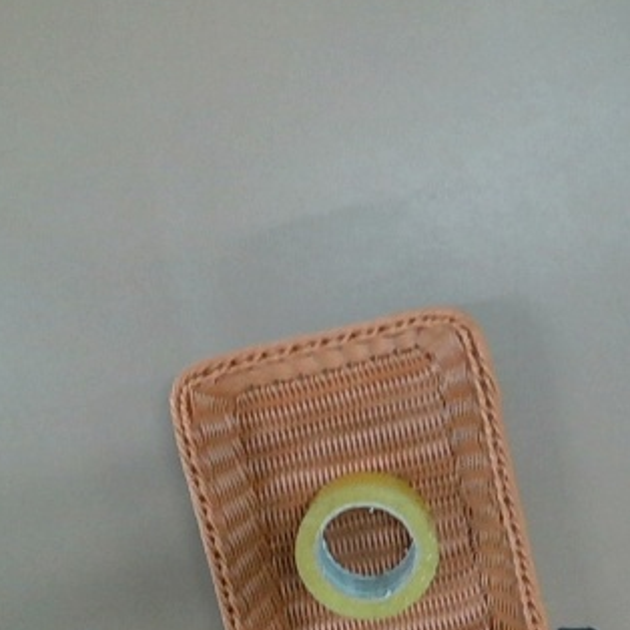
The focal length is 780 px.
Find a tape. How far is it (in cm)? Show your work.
Position in the image: (356, 594)
Endpoints: (367, 472), (367, 618)
Size in the image = 618 - 472 = 146 px
Real size ≈ 11.8 cm
Distance from the camera = focal length × real size / size in the image = 780 × 11.8 / 146 = 63.0 cm
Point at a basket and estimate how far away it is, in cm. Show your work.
Position in the image: (390, 394)
Endpoints: (214, 576), (517, 508)
Size in the image = √((517 - 214)² + (576 - 508)²) = 311 px
Real size ≈ 24.3 cm
Distance from the camera = focal length × real size / size in the image = 780 × 24.3 / 311 = 60.9 cm
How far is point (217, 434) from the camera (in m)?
0.636
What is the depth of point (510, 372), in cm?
64.6
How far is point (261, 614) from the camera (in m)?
0.643
